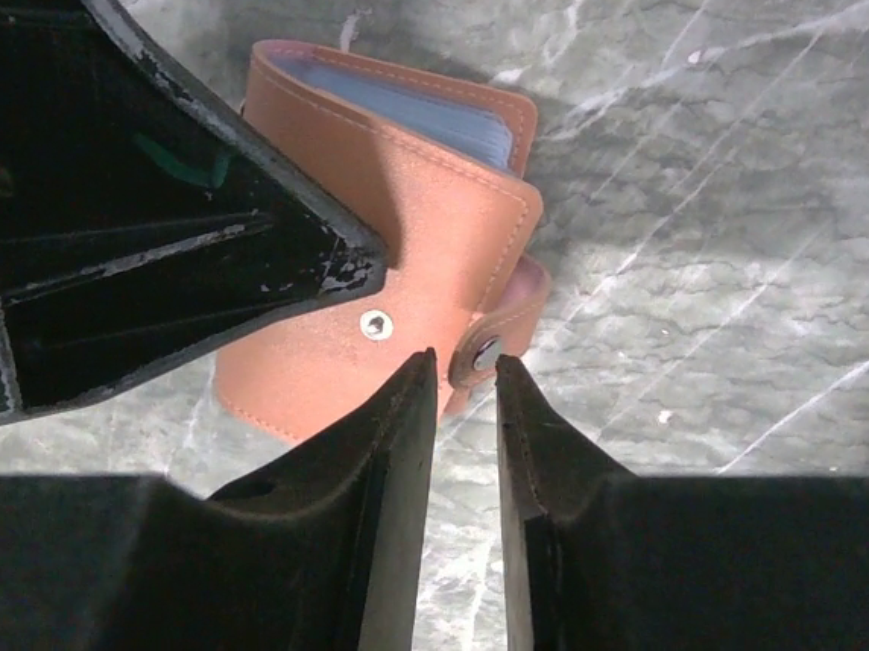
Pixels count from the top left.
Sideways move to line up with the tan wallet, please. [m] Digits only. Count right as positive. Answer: -0.014
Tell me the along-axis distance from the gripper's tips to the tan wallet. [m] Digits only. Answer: 0.040
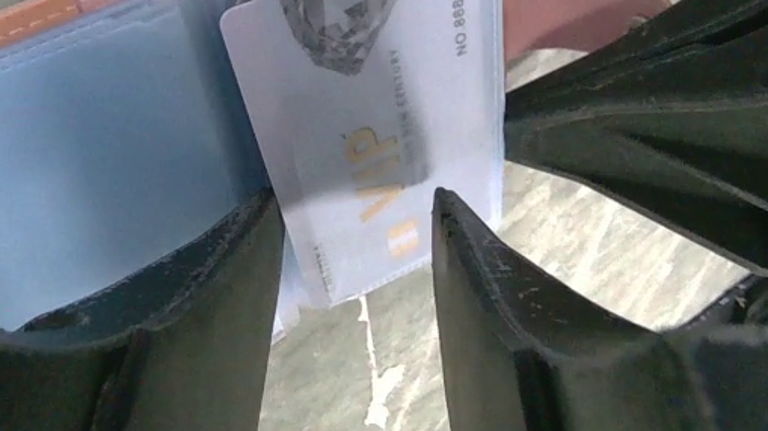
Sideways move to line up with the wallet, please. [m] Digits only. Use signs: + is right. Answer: -0.058
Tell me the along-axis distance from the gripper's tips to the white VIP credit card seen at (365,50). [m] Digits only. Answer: 0.013
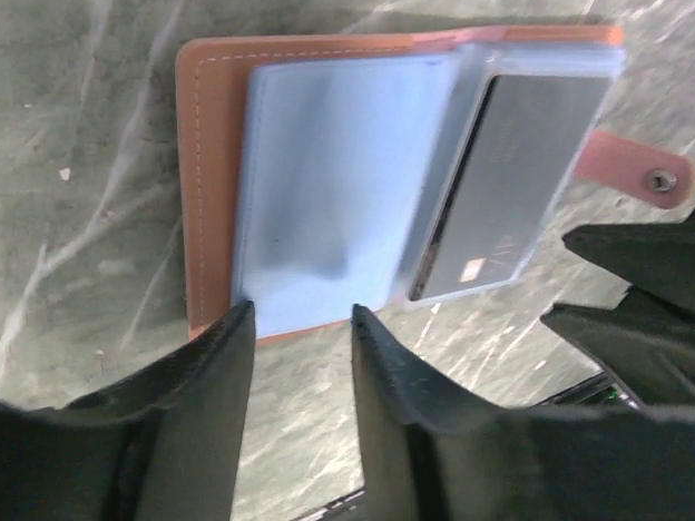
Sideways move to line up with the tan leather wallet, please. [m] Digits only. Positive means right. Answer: -0.015
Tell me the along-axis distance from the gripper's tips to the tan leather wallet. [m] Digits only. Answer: 0.012
